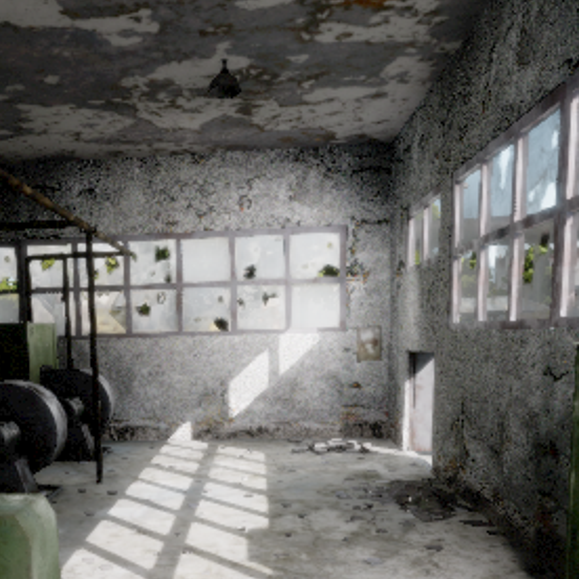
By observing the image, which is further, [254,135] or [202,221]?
[202,221]

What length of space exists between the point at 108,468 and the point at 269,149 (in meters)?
8.49

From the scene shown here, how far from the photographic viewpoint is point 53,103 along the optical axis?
41.9 ft

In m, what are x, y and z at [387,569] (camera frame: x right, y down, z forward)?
(1.08, 3.12, 7.25)

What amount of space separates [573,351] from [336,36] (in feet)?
20.1

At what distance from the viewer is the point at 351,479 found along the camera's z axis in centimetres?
1180

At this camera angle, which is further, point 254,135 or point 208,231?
point 208,231

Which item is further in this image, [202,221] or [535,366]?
[202,221]

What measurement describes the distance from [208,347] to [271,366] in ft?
5.31

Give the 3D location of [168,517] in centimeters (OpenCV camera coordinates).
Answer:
(-175, 332, 921)

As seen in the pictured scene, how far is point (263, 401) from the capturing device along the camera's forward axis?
1655 cm

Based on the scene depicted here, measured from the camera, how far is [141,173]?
16.8 meters

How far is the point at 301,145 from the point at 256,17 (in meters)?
6.72

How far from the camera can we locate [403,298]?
15299 millimetres

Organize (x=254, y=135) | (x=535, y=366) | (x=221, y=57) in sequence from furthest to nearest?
(x=254, y=135)
(x=221, y=57)
(x=535, y=366)

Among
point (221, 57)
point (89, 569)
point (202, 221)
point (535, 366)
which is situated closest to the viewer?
point (89, 569)

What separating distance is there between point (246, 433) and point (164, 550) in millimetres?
8804

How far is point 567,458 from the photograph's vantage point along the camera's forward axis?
719 centimetres

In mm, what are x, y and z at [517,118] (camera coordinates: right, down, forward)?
(2611, -1897, 9237)

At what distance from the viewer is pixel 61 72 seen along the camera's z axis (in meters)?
11.4

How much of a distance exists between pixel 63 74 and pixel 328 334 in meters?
8.38

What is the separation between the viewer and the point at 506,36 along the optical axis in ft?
32.1

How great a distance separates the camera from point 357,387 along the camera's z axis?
657 inches
